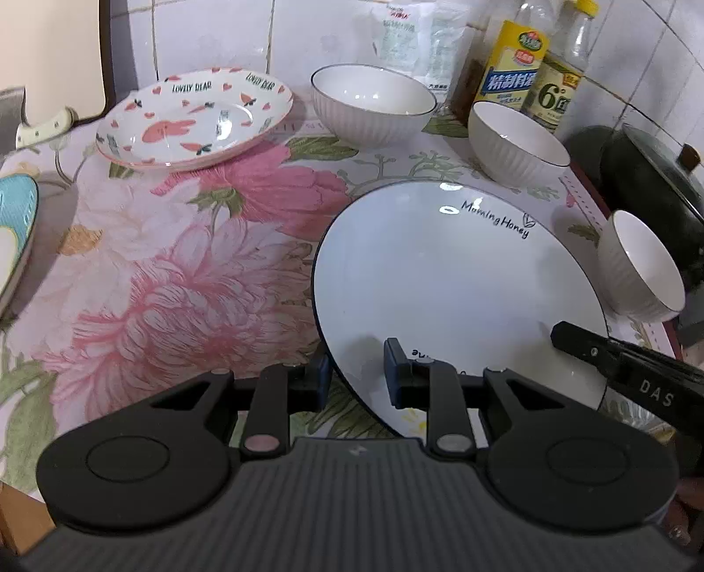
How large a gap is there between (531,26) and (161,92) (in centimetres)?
44.1

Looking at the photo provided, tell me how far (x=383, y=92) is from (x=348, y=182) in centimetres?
12.6

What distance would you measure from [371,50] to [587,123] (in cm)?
40.2

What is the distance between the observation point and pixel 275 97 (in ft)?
0.98

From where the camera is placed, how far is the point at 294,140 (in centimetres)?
29.4

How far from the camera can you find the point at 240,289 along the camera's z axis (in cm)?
19.3

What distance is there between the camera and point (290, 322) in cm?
18.7

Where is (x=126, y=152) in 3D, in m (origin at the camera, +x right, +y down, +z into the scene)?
(-0.210, -0.111, 0.235)

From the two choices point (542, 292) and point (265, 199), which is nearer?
point (542, 292)

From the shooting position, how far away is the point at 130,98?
0.26 metres

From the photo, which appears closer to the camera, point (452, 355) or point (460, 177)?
point (452, 355)

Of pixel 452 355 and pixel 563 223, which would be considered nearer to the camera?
pixel 452 355

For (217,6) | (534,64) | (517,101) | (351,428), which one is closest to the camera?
(351,428)

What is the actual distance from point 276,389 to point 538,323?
182 millimetres

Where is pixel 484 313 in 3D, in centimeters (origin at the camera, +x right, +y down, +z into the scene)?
(8.4, 2.6, 20.1)

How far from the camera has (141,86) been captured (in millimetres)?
314

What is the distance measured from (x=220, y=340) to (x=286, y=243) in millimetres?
80

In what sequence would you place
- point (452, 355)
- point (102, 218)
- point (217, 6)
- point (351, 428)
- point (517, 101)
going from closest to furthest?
point (351, 428), point (452, 355), point (102, 218), point (217, 6), point (517, 101)

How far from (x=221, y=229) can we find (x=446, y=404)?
0.639ft

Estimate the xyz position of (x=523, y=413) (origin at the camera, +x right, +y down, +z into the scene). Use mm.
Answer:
(40, 34, 66)

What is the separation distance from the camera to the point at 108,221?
20.3cm

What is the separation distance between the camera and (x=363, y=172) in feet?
0.92

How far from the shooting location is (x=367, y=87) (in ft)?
1.01
